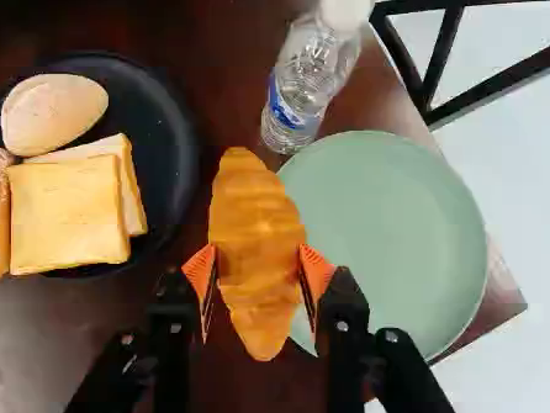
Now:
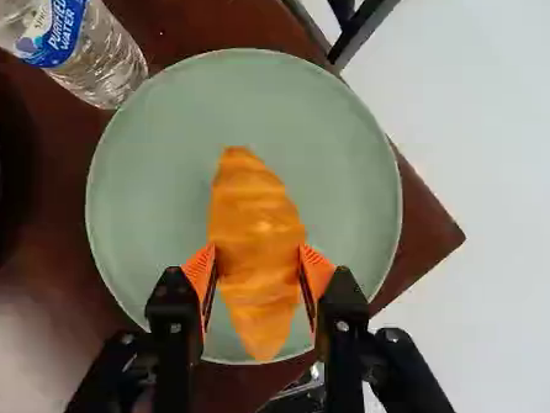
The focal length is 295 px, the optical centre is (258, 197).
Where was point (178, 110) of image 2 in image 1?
[333, 166]
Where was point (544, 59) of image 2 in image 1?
out of view
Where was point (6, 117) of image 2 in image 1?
[202, 142]
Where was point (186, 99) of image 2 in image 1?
[341, 160]
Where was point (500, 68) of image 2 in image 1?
[526, 170]
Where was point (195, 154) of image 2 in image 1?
[338, 200]
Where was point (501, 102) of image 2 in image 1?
[524, 201]
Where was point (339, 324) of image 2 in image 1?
on the gripper
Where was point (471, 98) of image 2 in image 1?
[498, 191]
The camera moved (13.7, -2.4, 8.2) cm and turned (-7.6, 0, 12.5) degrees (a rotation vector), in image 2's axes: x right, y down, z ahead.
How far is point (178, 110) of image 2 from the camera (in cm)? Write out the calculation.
Match in image 1: (333, 166)
Lens distortion: small
Corrected for the turn = (333, 166) rotated by (7.6, 0, -12.5) degrees = (322, 110)
Parallax in x = 322 - 178 = 144 px
Pixels from centre = 322 - 258 = 64 px
Depth = (focal length * move right - pixels from centre * move ahead) / parallax = (295 * 13.7 - 64 * 8.2) / 144 = (4041.5 - 524.8) / 144 = 3516.7 / 144 = 24.4 cm
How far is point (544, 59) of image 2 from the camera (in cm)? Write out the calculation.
Match in image 1: out of view, so can't triangulate
Estimated depth: about 98.8 cm
